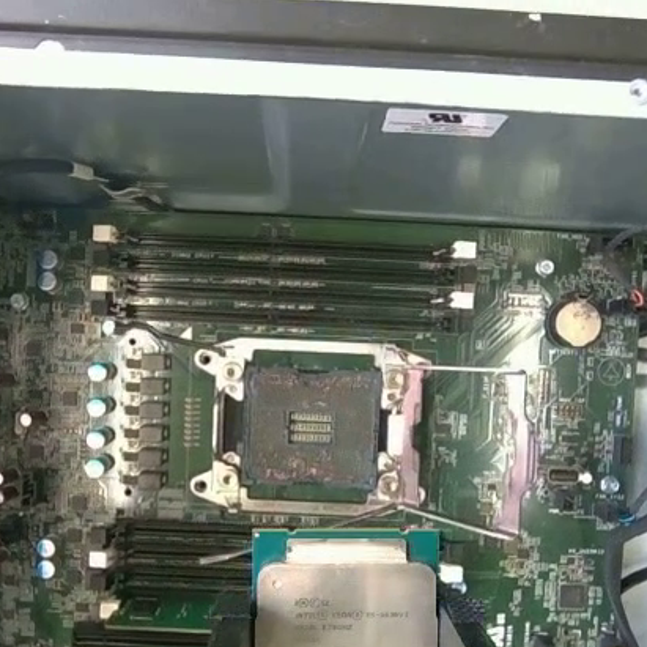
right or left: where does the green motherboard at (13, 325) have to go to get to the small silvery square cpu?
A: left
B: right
B: right
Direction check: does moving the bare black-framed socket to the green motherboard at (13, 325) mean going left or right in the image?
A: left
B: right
A: left
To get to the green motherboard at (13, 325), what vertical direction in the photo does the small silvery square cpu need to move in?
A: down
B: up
B: up
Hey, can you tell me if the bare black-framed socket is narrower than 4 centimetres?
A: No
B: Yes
A: No
